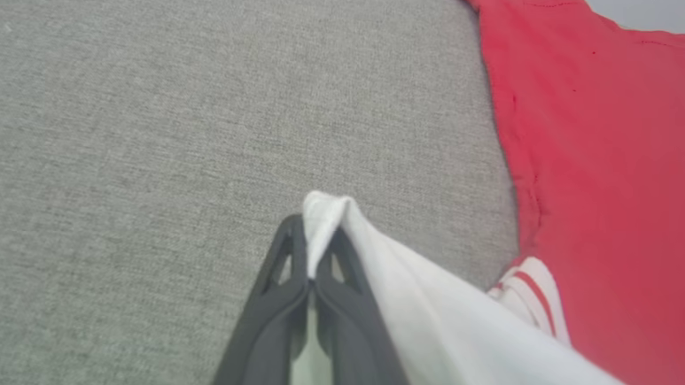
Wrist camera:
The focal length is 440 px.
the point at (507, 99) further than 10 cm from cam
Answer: yes
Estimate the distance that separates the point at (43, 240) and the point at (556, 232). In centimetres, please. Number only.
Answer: 19.2
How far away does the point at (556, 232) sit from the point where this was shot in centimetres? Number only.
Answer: 18.3
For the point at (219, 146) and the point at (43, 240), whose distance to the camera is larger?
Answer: point at (219, 146)
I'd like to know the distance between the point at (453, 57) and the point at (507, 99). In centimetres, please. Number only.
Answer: 4.4
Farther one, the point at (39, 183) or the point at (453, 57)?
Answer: point at (453, 57)
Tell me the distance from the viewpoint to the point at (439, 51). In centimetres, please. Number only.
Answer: 25.5
